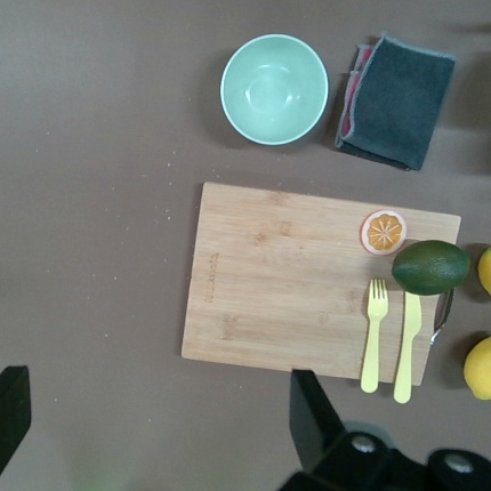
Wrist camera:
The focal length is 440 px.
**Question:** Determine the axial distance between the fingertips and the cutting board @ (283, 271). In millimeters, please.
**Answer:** 401mm.

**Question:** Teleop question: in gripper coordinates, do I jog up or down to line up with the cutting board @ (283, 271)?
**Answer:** Down.

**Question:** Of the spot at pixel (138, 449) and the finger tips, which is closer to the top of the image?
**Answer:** The finger tips.

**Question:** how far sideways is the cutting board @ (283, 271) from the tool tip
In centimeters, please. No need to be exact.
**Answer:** Right 13cm.

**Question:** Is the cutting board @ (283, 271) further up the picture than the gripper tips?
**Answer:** Yes.

